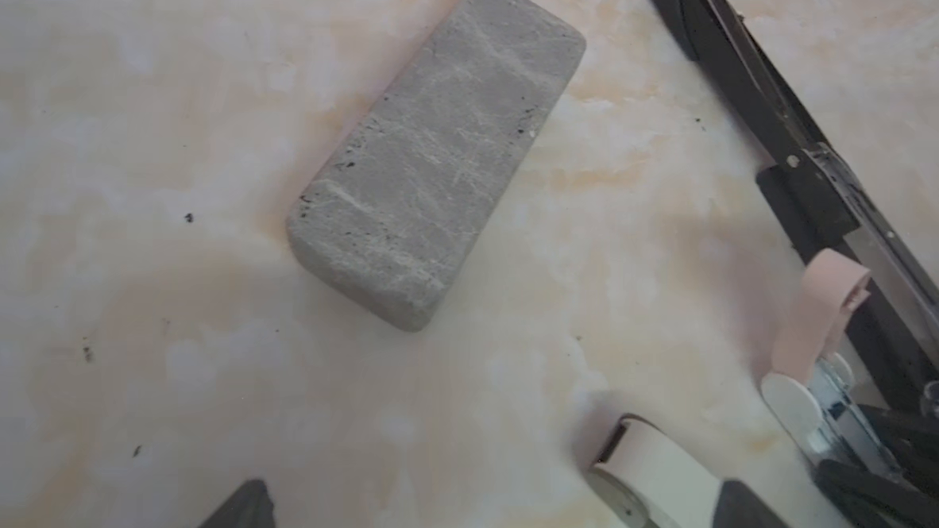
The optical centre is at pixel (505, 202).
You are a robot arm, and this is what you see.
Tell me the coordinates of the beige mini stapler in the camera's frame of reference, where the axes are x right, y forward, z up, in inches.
[2.3, 7.4, -3.5]
